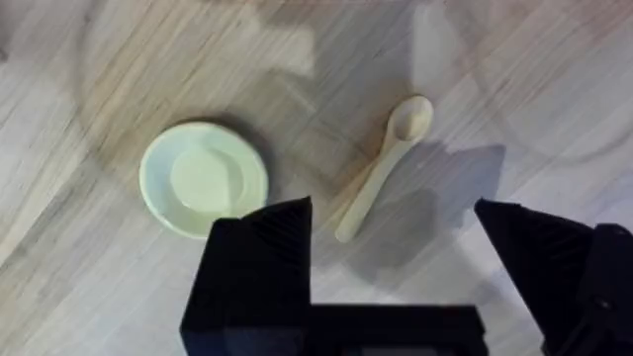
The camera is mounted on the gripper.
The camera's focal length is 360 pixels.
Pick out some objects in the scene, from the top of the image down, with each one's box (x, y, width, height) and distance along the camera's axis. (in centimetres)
1. wooden spoon: [335, 96, 98, 146]; 22.8 cm
2. pale green bowl: [138, 123, 131, 116]; 23.3 cm

